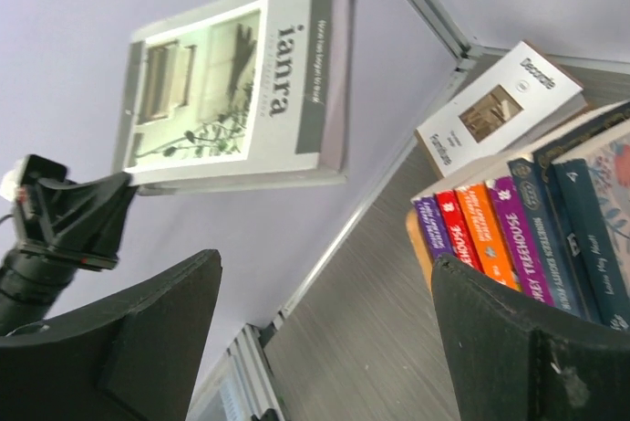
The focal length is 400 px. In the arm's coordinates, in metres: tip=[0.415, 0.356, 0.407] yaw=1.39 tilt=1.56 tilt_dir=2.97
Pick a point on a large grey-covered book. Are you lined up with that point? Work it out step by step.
Large grey-covered book: pixel (232, 124)
Going straight down, the gripper lands at: (599, 418)
Error right in the picture: about -0.084 m
Error up in the picture: about 0.143 m
Picture right, in the arm's axes = (cos(yaw), sin(yaw)) = (cos(1.39), sin(1.39)) = (0.180, 0.984)
Picture up, in the arm's axes = (-sin(yaw), cos(yaw)) = (-0.984, 0.180)
Move = error right * picture right + error up * picture up = -0.084 * (0.180, 0.984) + 0.143 * (-0.984, 0.180) = (-0.156, -0.057) m
Goal = tip + move = (0.415, 0.356) + (-0.156, -0.057) = (0.259, 0.299) m
Distance to move = sqrt((-0.156)^2 + (-0.057)^2) = 0.166 m
Lined up (within 0.02 m)? 0.166 >= 0.02, so no
